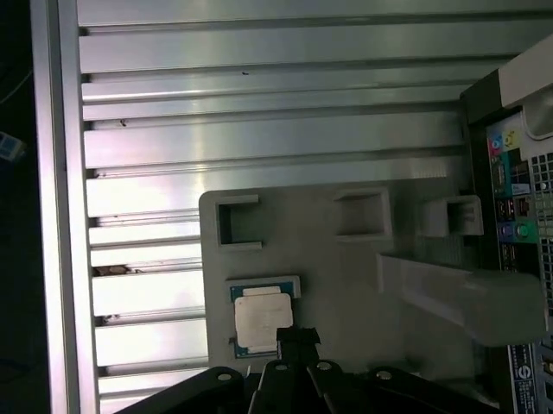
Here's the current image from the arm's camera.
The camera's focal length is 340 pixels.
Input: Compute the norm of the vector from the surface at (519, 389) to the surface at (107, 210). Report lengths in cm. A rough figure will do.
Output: 36
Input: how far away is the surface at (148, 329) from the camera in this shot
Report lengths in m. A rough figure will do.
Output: 0.27
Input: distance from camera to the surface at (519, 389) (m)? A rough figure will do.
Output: 0.27
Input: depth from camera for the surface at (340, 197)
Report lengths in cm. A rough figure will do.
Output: 26
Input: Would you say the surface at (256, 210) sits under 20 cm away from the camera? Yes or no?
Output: no
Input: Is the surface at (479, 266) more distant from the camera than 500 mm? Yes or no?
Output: no
